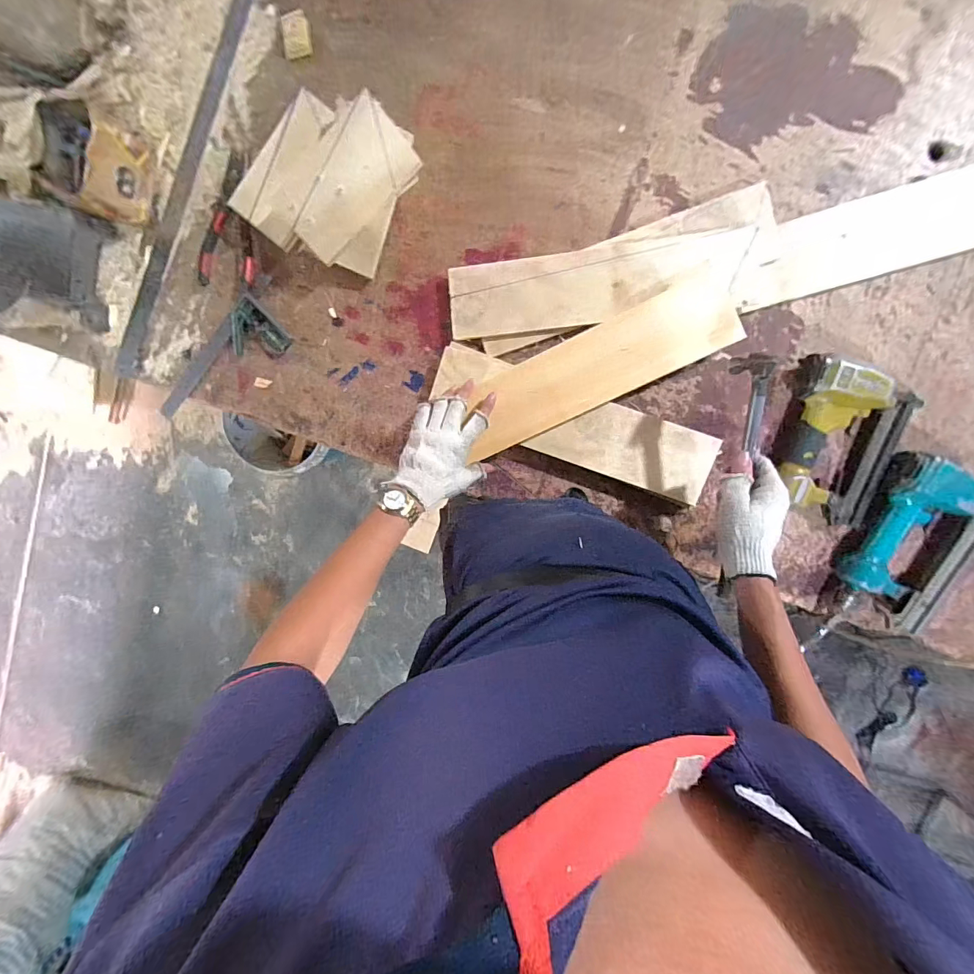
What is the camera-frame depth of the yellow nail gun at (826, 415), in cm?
55.3
